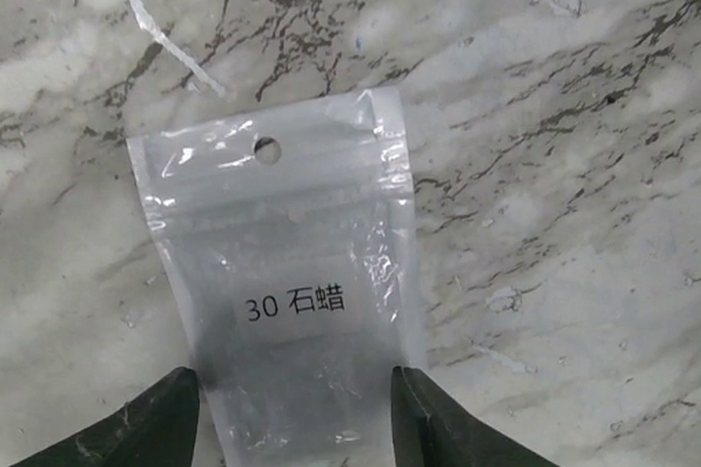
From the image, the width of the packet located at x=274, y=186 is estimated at 0.058 meters.
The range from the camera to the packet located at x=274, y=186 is 0.132 meters.
